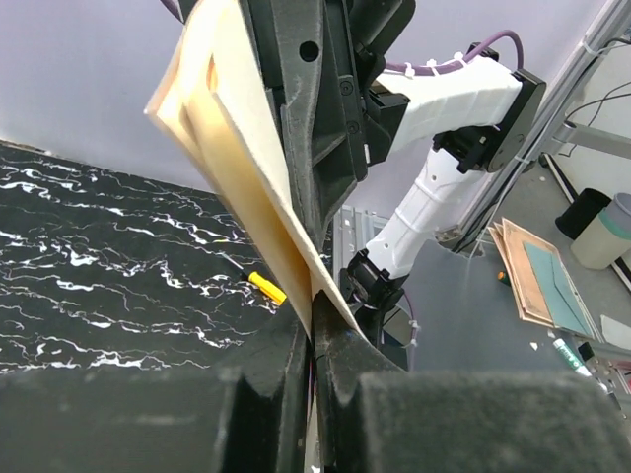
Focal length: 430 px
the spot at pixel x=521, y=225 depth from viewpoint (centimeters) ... 262.3
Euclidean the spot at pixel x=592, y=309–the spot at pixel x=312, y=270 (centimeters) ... 258.8
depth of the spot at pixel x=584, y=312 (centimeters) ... 89.6
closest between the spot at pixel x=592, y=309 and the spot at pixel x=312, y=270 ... spot at pixel x=312, y=270
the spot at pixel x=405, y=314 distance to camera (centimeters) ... 77.2
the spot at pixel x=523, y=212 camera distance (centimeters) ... 273.4
